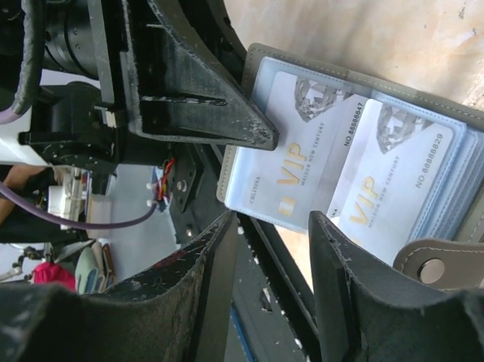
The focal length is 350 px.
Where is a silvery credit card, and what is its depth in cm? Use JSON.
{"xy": [407, 139], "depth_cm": 15.2}
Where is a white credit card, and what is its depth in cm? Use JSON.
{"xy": [283, 178], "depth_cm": 18.1}
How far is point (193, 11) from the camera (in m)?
0.200
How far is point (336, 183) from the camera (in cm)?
17.9
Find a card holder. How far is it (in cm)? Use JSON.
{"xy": [446, 264], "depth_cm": 12.2}
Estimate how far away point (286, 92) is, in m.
0.173
